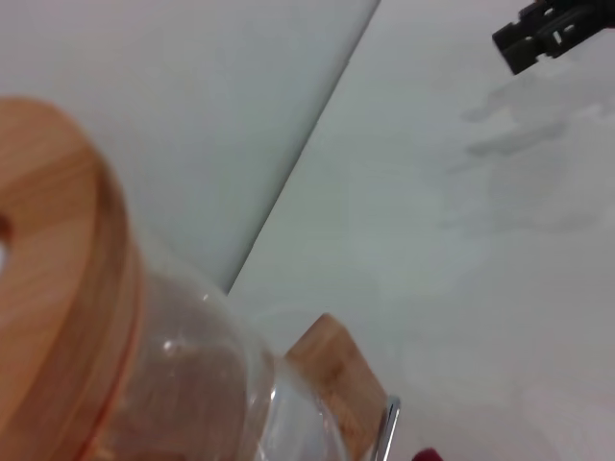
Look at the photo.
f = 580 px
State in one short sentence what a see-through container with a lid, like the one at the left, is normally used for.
It is normally used to store things, such as dry food, while keeping them covered and visible.

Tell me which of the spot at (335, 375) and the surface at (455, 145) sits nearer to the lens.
spot at (335, 375)

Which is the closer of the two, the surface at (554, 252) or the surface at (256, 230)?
surface at (554, 252)

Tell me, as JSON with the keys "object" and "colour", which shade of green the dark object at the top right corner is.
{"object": "dark object at the top right corner", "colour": "black, not green"}

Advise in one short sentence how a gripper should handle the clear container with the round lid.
Grip its clear sides gently but firmly, and don't lift it by the lid, which might come off.

